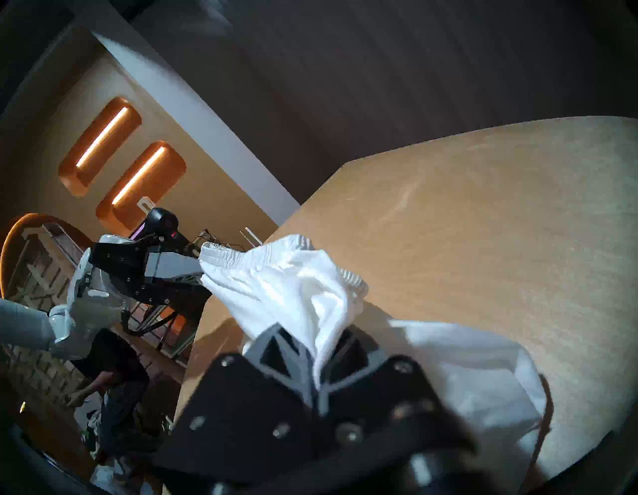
[INFO] the surface at <313, 124> depth value (m): 2.0
[INFO] the surface at <106, 368> vs the surface at <151, 299> nearer: surface at <151, 299>
[INFO] the surface at <307, 165> z-depth (m): 2.2
[INFO] measured depth of the surface at <361, 31> (m): 0.9
[INFO] camera range to the surface at <294, 144> (m): 2.2
